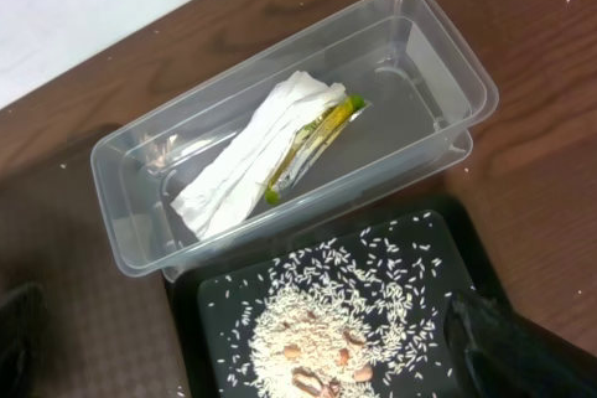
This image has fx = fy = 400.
> What move in the gripper's own frame would carry the fingertips to the black tray at (204, 321) (cm)? Reply in plain English.
Looks like 3.8 cm to the left, 22.9 cm down and 23.0 cm forward.
> I need the approach-axis distance from the fingertips to the white napkin at (213, 205). Use cm. Tell me briefly.
Approximately 28.5 cm.
> how much to nudge the hand left or right for the white napkin at (213, 205)
Use cm. Answer in a sentence.
That's 3.0 cm to the left.
